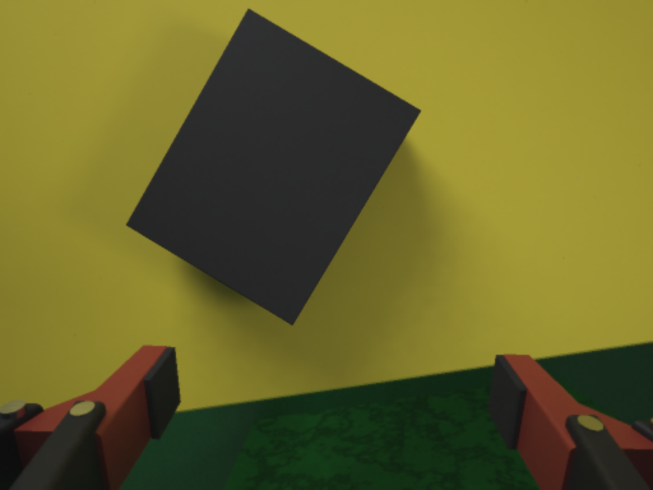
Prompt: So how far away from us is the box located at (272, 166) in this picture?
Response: 229 mm

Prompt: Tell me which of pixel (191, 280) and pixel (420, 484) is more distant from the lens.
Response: Pixel (420, 484)

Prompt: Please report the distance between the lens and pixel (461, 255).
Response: 285 mm

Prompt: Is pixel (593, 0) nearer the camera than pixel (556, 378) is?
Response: Yes

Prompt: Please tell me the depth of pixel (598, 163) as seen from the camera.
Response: 279 mm

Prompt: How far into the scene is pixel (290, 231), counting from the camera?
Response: 230 mm

